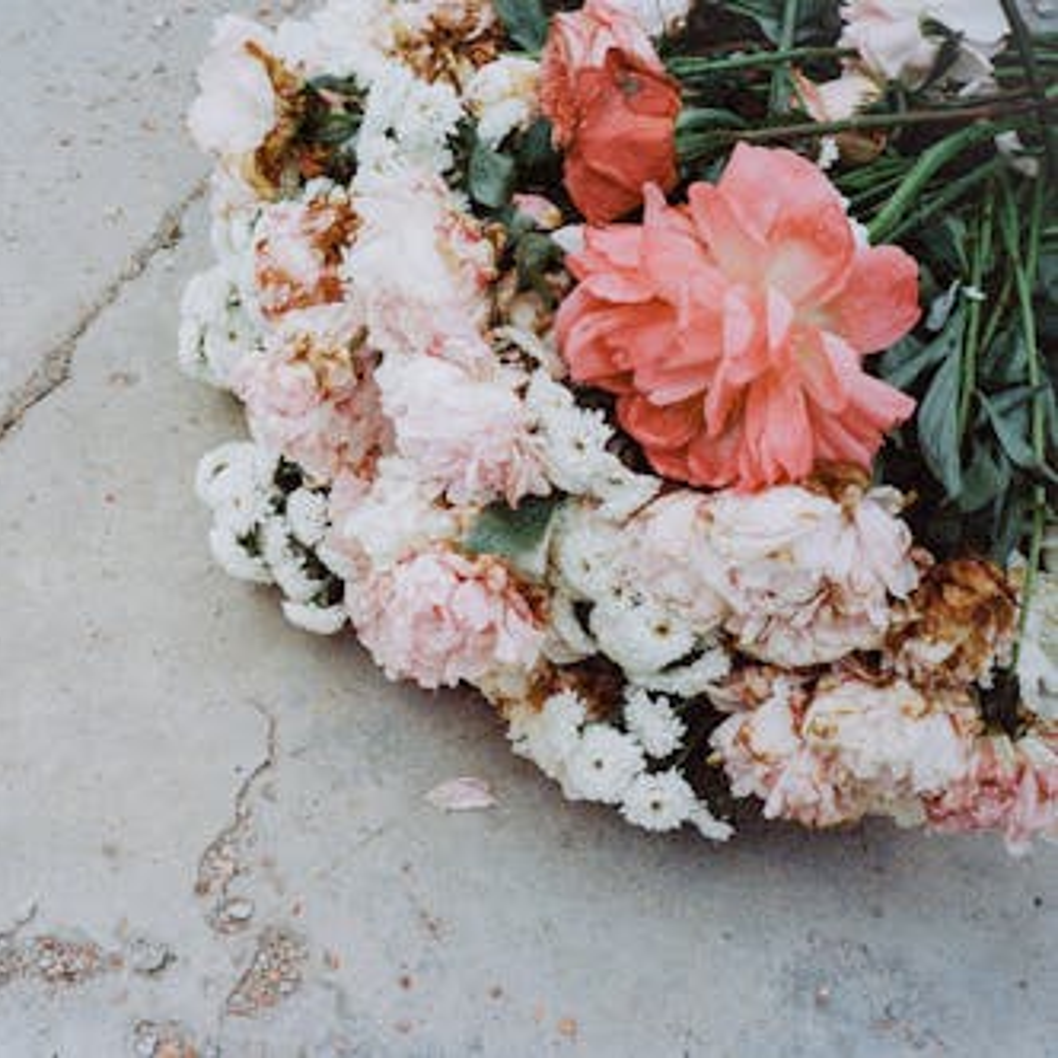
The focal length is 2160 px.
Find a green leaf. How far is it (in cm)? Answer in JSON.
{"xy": [511, 530], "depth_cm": 80.0}
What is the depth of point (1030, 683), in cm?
78.8
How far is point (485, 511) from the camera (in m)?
0.807
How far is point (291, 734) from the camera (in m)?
0.927
